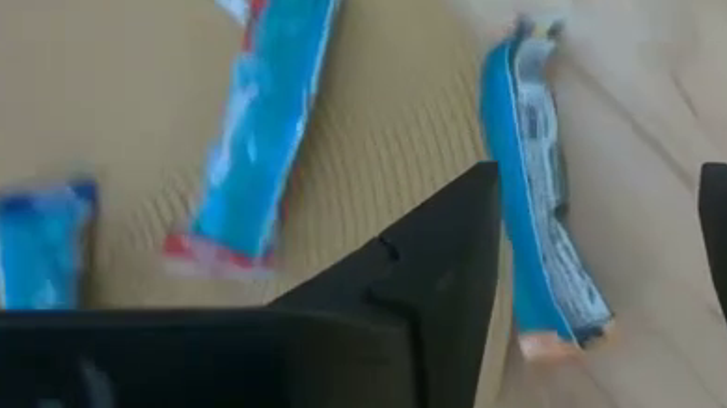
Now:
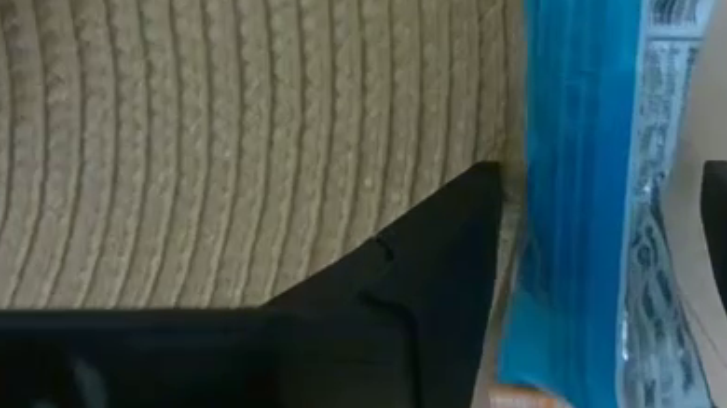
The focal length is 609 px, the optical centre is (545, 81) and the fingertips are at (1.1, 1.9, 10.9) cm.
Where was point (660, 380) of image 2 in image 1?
[577, 299]
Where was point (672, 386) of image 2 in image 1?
[584, 301]
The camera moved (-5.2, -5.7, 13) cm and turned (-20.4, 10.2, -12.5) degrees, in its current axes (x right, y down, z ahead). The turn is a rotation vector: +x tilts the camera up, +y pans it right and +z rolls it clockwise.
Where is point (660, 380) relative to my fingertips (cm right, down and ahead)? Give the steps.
Match in image 1: (577, 299)
Lens distortion: small
Without the rotation = (577, 299) rotated by (20.4, -10.2, 12.5) degrees = (446, 66)
Disparity in y = 66 − 380 = -314 px
Pixels from centre = 66 − 81 = -15 px
Depth = (focal length × move down − pixels from centre × move ahead) ÷ disparity = (609 × (-5.7) − (-15) × 13) ÷ (-314) = (-3471.3 − (-195)) ÷ (-314) = -3276.3 ÷ (-314) = 10.4 cm
Right of the camera = (x − centre x) × depth ÷ focal length = (660 − 545) × 10.4 ÷ 609 = 2.0 cm
Down from the camera = (y − centre y) × depth ÷ focal length = (380 − 81) × 10.4 ÷ 609 = 5.1 cm
From the fingertips = (right, down, depth) − fingertips = (2.0, 5.1, 10.4) − (1.1, 1.9, 10.9) = (0.9, 3.2, -0.5) cm
Between the fingers? no
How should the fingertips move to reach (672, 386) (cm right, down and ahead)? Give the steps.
Match in image 1: (584, 301)
Lens distortion: small
Without the rotation = (584, 301) rotated by (20.4, -10.2, 12.5) degrees = (453, 69)
Disparity in y = 69 − 386 = -317 px
Pixels from centre = 69 − 81 = -12 px
Depth = (focal length × move down − pixels from centre × move ahead) ÷ disparity = (609 × (-5.7) − (-12) × 13) ÷ (-317) = (-3471.3 − (-156)) ÷ (-317) = -3315.3 ÷ (-317) = 10.5 cm
Right of the camera = (x − centre x) × depth ÷ focal length = (672 − 545) × 10.5 ÷ 609 = 2.2 cm
Down from the camera = (y − centre y) × depth ÷ focal length = (386 − 81) × 10.5 ÷ 609 = 5.3 cm
From the fingertips = (right, down, depth) − fingertips = (2.2, 5.3, 10.5) − (1.1, 1.9, 10.9) = (1.1, 3.4, -0.4) cm
Between the fingers? no
